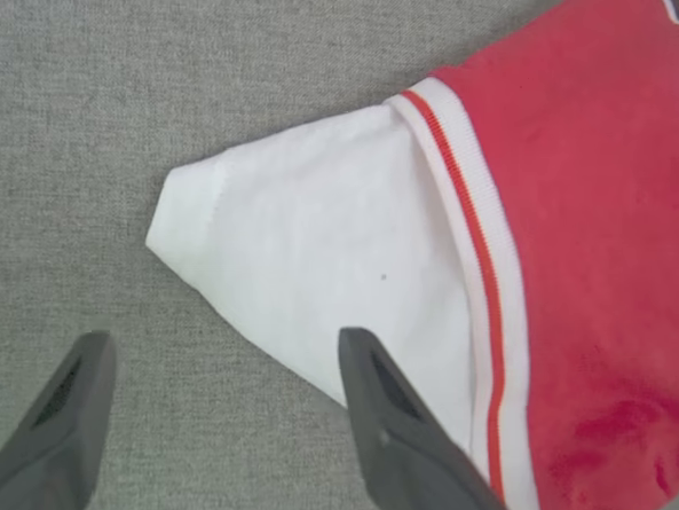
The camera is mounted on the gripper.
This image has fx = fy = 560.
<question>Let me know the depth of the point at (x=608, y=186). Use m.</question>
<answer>0.171</answer>
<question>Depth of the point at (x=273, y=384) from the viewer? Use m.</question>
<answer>0.175</answer>
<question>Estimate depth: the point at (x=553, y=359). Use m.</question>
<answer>0.168</answer>
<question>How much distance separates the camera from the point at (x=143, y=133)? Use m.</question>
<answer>0.169</answer>
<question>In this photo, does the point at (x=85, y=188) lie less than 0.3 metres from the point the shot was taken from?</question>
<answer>Yes.</answer>
